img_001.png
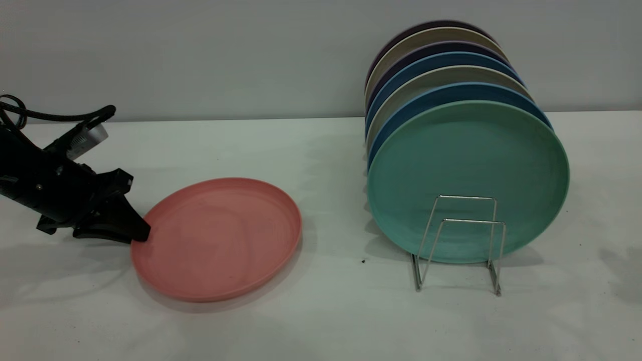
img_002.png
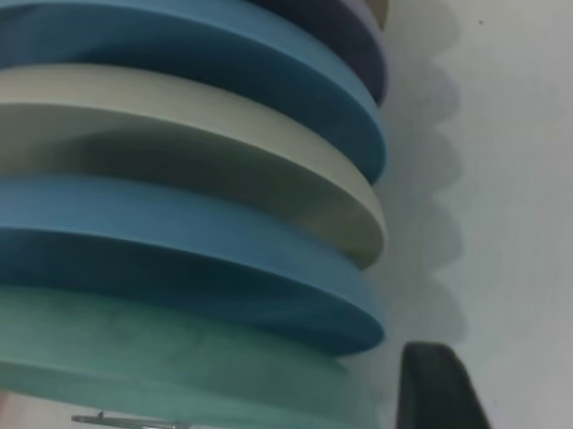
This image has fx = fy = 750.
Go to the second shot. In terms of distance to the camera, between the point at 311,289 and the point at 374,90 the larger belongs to the point at 374,90.
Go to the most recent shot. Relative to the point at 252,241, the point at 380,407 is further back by 13.1 cm.
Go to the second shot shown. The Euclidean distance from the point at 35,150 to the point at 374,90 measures 14.0 cm.
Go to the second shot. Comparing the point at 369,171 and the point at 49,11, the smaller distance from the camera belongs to the point at 49,11.
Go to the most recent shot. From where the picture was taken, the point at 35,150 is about 26.1 cm away.
